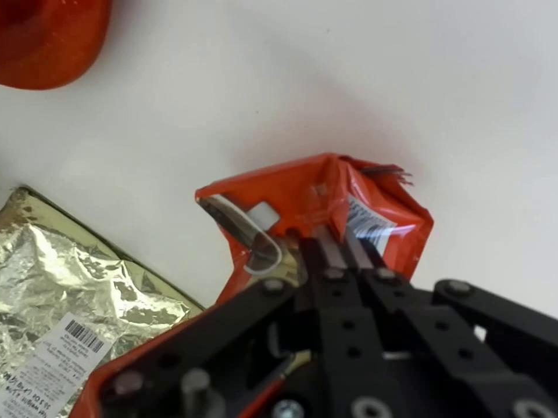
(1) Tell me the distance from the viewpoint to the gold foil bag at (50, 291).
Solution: roughly 433 millimeters
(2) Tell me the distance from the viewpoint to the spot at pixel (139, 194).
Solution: roughly 352 millimeters
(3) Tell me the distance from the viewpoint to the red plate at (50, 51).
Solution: roughly 230 millimeters
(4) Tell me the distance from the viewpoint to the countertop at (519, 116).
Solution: roughly 177 millimeters
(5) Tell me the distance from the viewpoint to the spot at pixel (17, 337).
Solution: roughly 414 millimeters
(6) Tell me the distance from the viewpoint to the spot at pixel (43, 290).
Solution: roughly 431 millimeters
